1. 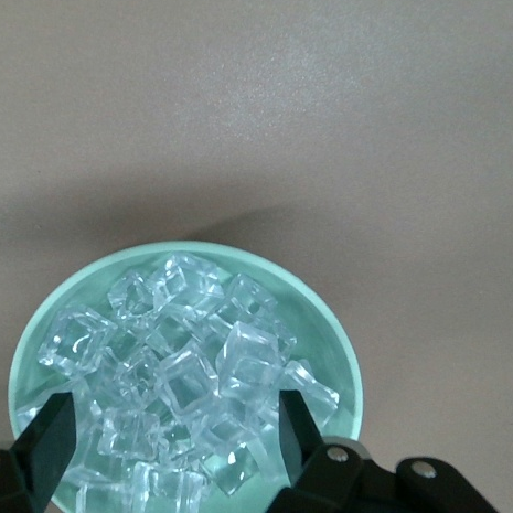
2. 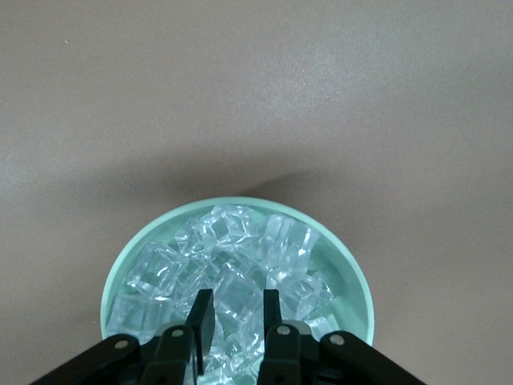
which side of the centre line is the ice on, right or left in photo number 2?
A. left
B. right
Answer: A
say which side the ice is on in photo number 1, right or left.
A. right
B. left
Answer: B
